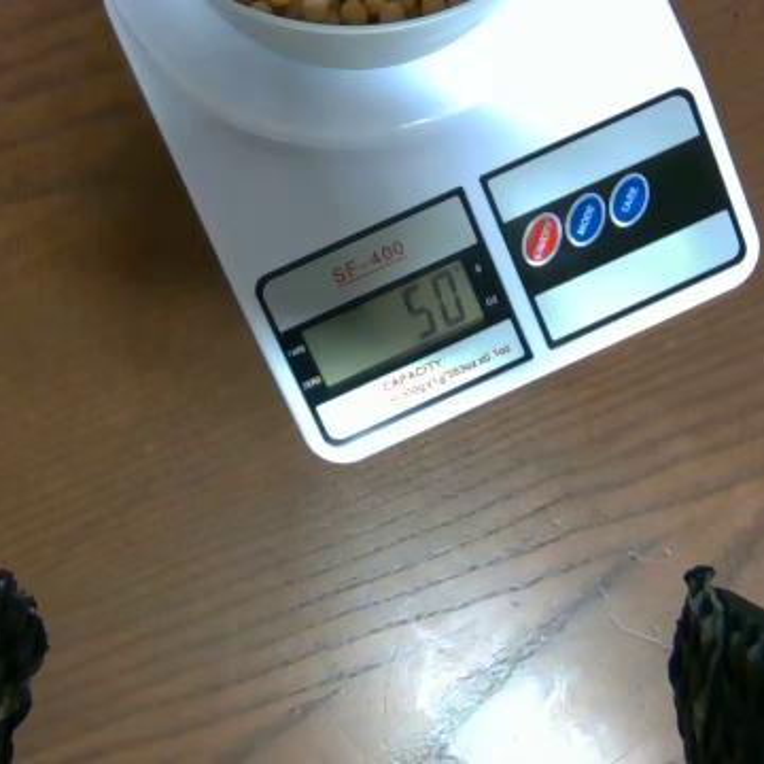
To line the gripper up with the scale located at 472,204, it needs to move 3.3 cm right.
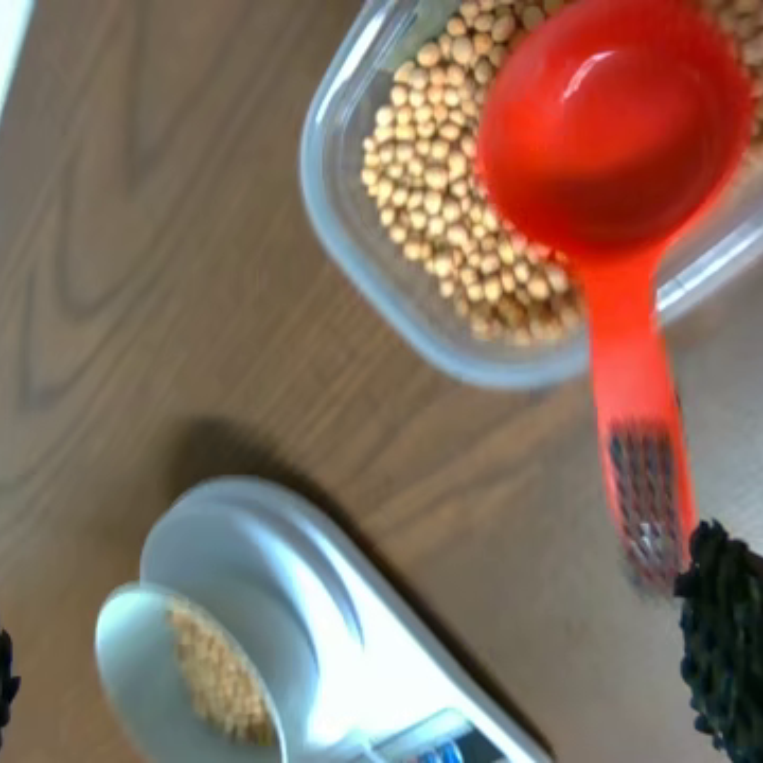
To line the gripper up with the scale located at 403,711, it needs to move 3.9 cm right.
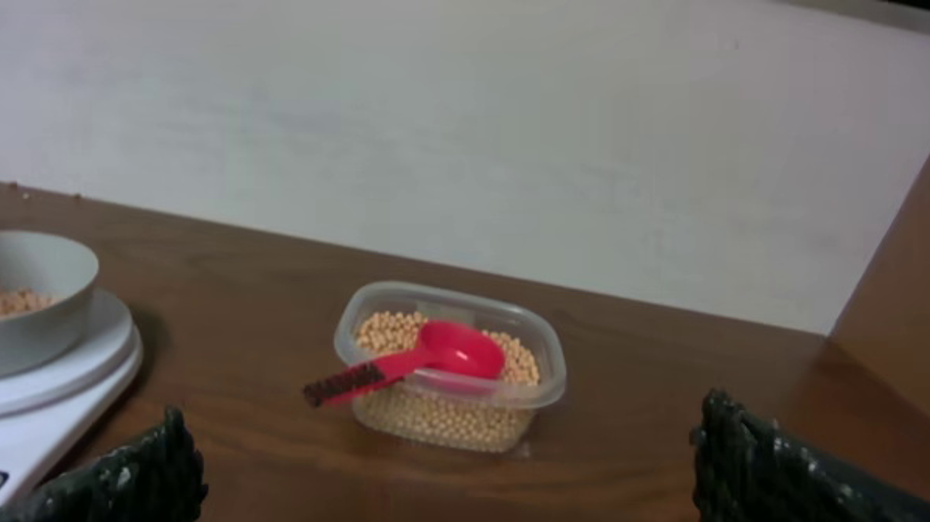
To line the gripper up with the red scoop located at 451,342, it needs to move 1.0 cm right.
